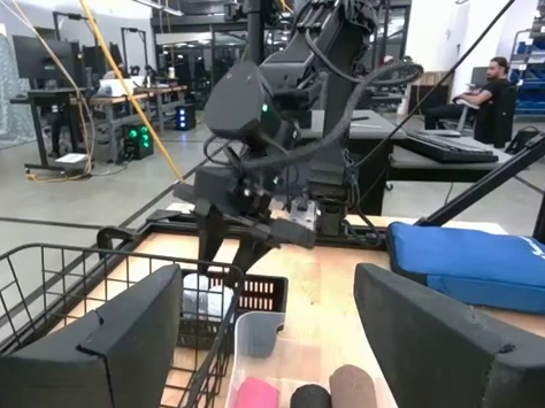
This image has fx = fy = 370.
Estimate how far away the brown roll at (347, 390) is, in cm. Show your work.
Actual size ≈ 3.7 cm
Edge pixels: (331, 392), (374, 387)
Size in pixels = √((374 - 331)² + (392 - 387)²) = 43 px
Depth = focal length × actual size / size in pixels = 370 × 3.7 / 43 = 31.8 cm
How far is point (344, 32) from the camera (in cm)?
52.5
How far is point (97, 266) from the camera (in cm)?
60.9
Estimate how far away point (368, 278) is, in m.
0.098
